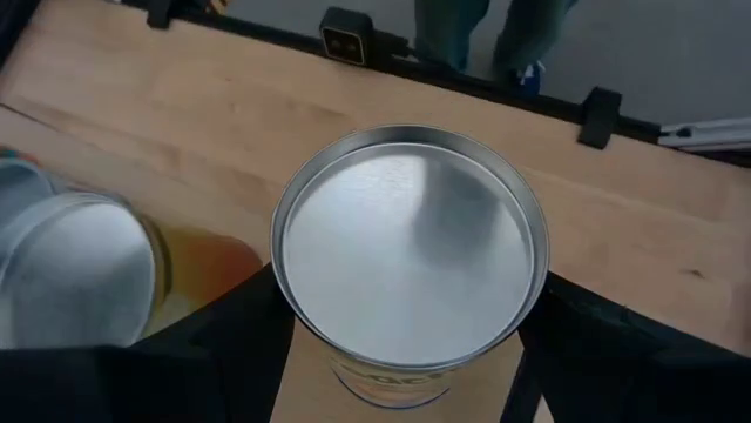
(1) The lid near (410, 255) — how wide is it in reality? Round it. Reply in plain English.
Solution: It measures about 0.07 m.
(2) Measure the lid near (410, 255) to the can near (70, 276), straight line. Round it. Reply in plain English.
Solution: I'd say 0.13 m.
